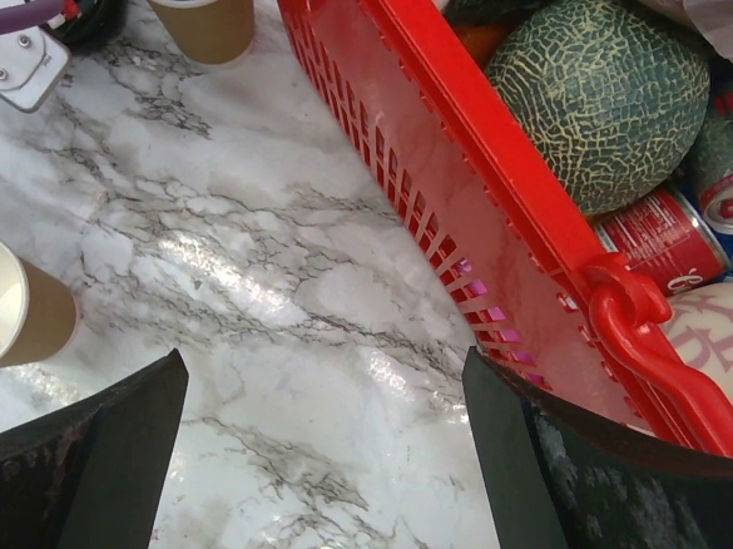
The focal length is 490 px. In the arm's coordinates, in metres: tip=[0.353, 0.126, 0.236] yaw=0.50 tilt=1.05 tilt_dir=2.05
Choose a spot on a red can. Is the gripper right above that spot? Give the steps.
Red can: pixel (665, 240)
Going straight down, the gripper lands at: (324, 383)
Offset right in the image ~ 0.197 m
Offset up in the image ~ 0.078 m
Image right, in the arm's axes = (cos(yaw), sin(yaw)) = (cos(0.50), sin(0.50)) = (0.878, 0.479)
Image up, in the arm's axes = (-sin(yaw), cos(yaw)) = (-0.479, 0.878)
Move = offset right * image right + offset up * image up = 0.197 * (0.878, 0.479) + 0.078 * (-0.479, 0.878) = (0.136, 0.163) m
Goal = tip + move = (0.353, 0.126) + (0.136, 0.163) = (0.489, 0.289) m
Distance to move = sqrt(0.136**2 + 0.163**2) = 0.212 m
Lined up (within 0.02 m)? 0.212 >= 0.02, so no
